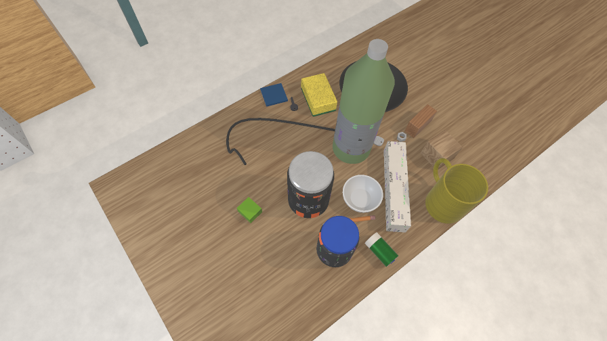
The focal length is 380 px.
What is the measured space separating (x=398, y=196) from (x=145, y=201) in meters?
0.53

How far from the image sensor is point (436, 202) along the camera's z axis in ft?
2.47

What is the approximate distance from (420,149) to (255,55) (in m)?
1.31

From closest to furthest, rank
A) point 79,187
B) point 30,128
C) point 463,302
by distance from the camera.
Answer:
point 463,302
point 79,187
point 30,128

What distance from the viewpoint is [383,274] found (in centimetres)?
73.8

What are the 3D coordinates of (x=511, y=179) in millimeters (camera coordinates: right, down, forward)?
(909, 40, 1646)

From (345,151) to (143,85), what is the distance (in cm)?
139.3

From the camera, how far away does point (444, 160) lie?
0.75 m

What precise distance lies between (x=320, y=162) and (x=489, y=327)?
1104mm

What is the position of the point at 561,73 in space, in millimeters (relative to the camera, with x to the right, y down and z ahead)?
(674, -253, 983)

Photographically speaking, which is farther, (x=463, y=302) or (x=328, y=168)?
(x=463, y=302)

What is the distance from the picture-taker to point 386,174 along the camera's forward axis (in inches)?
32.11

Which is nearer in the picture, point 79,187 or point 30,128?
point 79,187

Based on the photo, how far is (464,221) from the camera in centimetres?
155.2

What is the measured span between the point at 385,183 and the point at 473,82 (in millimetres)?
387

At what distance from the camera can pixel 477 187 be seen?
74.3 cm

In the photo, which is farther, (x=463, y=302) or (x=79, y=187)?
(x=79, y=187)

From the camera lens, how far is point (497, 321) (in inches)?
54.29

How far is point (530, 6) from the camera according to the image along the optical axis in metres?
1.10

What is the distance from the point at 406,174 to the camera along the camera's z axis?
2.593ft

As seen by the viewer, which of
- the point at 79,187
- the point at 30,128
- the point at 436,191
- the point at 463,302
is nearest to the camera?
the point at 436,191

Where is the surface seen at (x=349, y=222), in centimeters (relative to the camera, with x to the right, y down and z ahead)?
(8.2, 9.3, 67.0)

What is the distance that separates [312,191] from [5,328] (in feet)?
4.47
